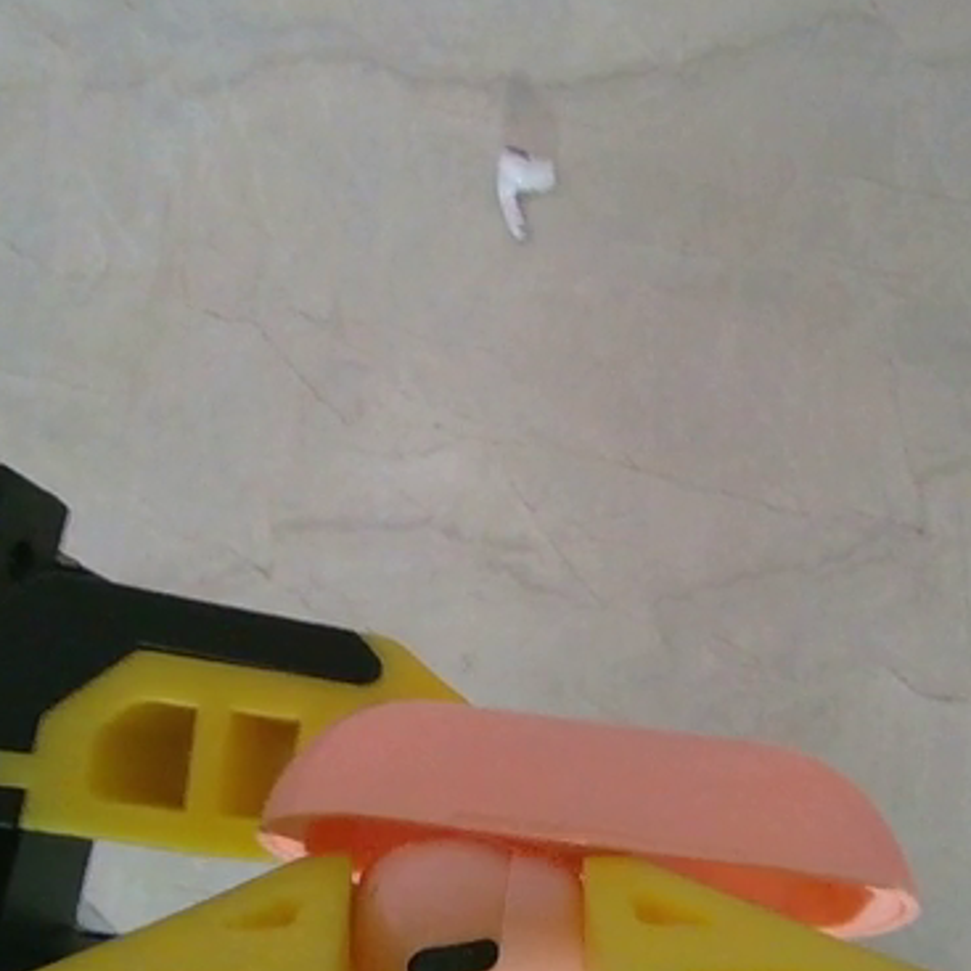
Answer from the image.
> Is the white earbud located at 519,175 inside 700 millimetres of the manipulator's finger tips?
yes
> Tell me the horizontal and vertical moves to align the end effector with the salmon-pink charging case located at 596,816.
right by 11 millimetres / up by 11 millimetres
